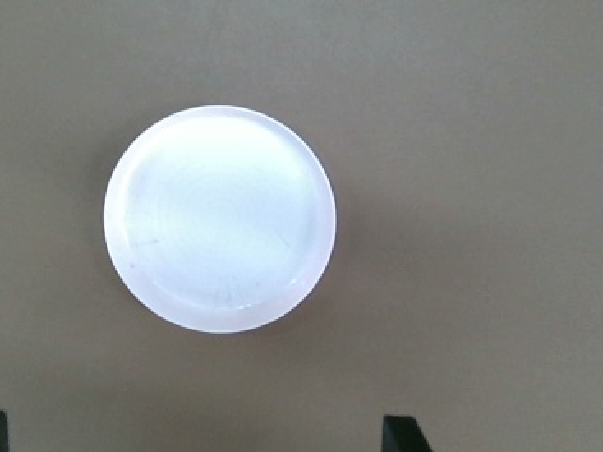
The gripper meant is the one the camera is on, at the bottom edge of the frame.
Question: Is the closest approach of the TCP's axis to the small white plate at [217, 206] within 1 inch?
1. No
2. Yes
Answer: 2. Yes

